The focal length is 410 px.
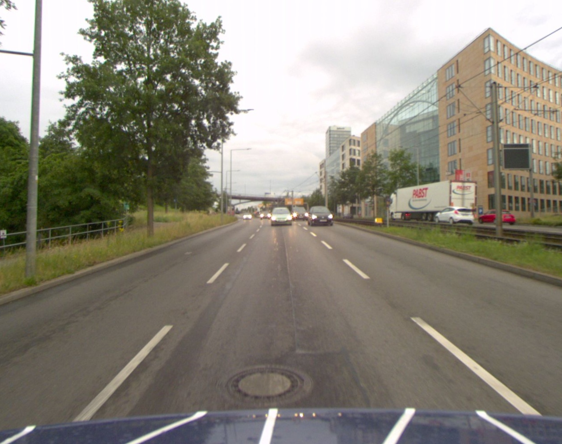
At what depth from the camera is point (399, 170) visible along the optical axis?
66.0 m

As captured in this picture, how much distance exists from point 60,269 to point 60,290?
3.49 feet

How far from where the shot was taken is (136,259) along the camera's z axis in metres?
13.0

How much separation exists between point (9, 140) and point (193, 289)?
162 feet

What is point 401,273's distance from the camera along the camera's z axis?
31.3 ft

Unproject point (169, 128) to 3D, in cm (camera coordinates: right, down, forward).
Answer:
(-499, -416, 1770)

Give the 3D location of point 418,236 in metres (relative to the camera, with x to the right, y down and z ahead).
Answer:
(5.17, 0.54, 15.52)

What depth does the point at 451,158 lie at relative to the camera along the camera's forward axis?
2857 inches

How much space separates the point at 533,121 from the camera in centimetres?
7006

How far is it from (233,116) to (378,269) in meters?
11.5

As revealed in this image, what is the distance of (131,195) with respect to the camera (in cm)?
3228

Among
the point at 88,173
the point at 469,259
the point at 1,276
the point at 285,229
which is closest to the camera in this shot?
the point at 1,276

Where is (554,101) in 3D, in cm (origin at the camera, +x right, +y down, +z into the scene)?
(5057, -2251, 7526)

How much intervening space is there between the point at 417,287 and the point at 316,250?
7.03 meters

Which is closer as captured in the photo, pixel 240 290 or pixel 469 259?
pixel 240 290

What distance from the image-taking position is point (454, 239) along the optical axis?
14941mm

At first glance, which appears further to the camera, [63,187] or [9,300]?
[63,187]

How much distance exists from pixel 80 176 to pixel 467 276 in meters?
27.9

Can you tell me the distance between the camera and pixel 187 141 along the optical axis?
66.0 ft

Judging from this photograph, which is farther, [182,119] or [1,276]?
[182,119]

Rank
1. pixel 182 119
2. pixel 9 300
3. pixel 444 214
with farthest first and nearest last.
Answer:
pixel 444 214 → pixel 182 119 → pixel 9 300

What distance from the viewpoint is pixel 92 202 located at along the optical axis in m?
31.7

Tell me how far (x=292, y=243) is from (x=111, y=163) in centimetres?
948
